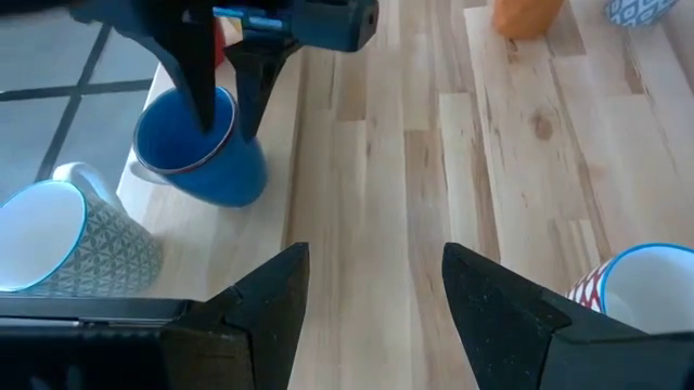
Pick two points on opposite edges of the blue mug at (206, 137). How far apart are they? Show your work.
Real size ≈ 8.7 cm
Edges: (187, 192), (224, 89)
Apparent size = √((224 - 187)² + (192 - 89)²) = 109 px
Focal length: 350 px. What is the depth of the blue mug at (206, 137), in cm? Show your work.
Distance = focal length · real size / apparent size = 350 · 8.7 / 109 = 27.9 cm
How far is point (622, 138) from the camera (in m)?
0.368
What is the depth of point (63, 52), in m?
1.887
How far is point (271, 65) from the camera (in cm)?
21.2
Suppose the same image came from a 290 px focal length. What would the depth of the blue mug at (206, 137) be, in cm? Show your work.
Distance = focal length · real size / apparent size = 290 · 8.7 / 109 = 23.1 cm
